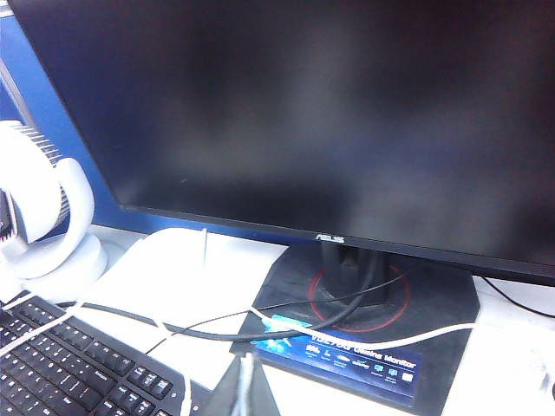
depth reading for pixel (448,61): 25 centimeters.
depth at pixel (141,350): 49 centimeters.
depth to pixel (454,299): 46 centimeters.
